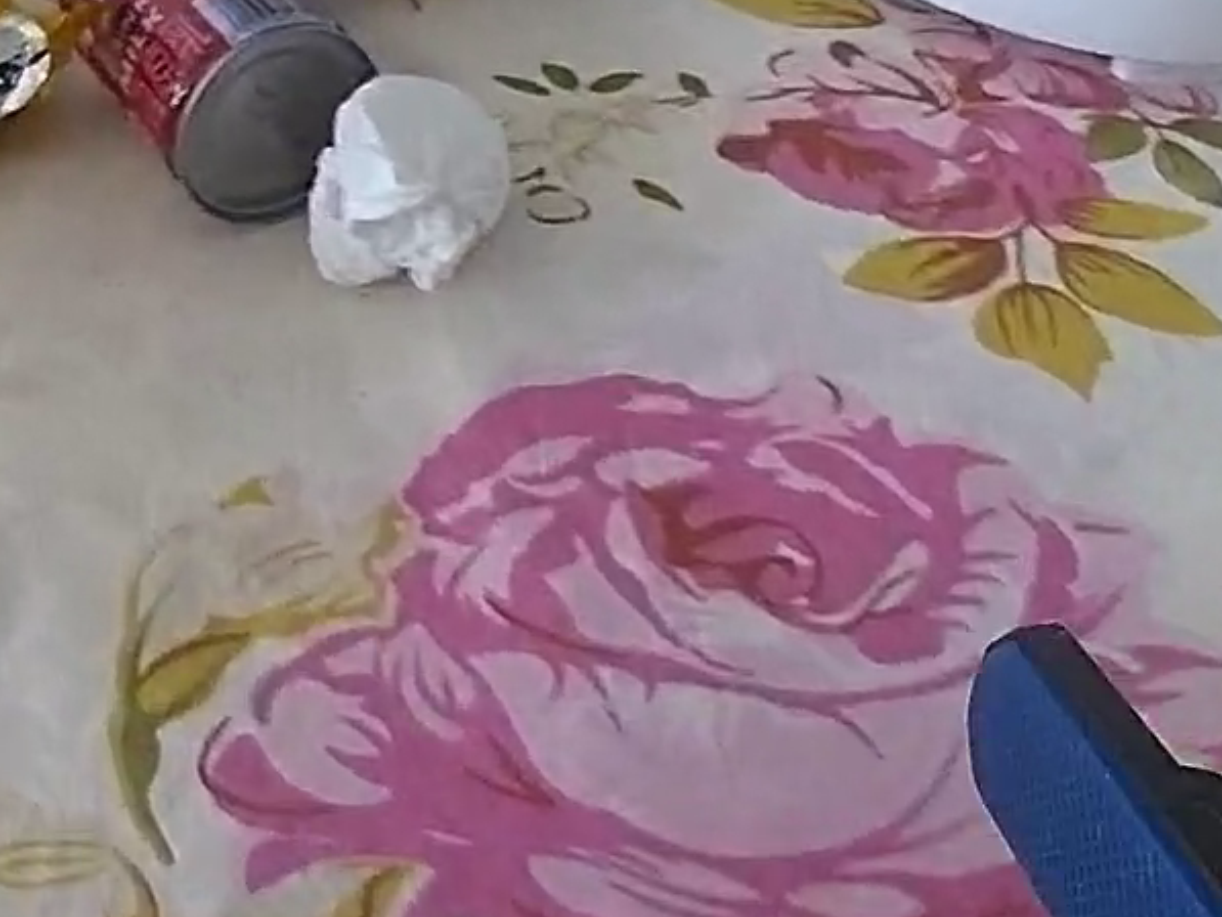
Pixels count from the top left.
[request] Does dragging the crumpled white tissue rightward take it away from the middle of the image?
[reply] No
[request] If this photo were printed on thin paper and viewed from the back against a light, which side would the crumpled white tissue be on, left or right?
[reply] Right
